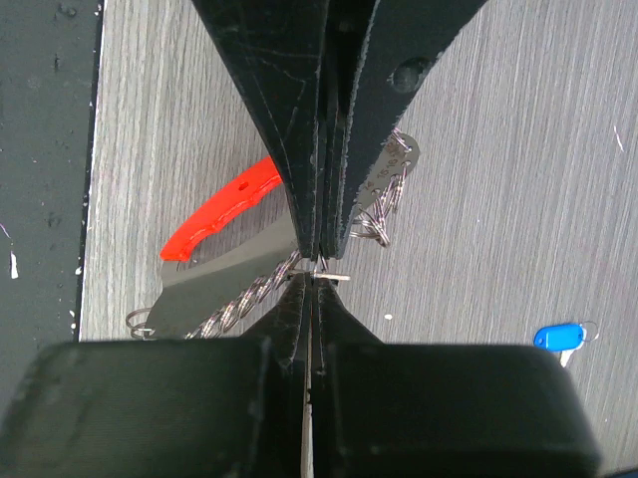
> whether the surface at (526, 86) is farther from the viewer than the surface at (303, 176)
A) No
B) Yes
B
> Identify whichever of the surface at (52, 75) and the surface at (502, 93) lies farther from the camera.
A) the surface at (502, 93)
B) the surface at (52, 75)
A
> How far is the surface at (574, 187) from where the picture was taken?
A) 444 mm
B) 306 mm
B
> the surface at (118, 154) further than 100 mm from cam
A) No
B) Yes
B
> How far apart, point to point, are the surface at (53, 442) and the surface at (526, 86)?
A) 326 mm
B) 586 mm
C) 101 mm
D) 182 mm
A
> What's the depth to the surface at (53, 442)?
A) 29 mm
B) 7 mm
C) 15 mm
A
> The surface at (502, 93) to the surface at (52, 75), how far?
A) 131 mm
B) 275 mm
B
